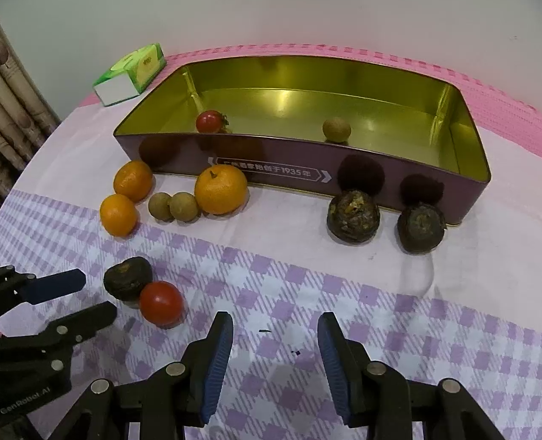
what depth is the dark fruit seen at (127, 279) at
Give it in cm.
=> 16.6 cm or so.
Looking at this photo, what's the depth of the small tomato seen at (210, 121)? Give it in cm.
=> 24.9 cm from the camera.
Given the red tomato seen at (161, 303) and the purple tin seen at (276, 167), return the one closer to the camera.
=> That would be the red tomato.
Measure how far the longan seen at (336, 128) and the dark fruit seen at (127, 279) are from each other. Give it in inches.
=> Around 8.2 in, point to point.
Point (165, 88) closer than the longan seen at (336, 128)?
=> No
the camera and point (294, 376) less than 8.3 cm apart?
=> No
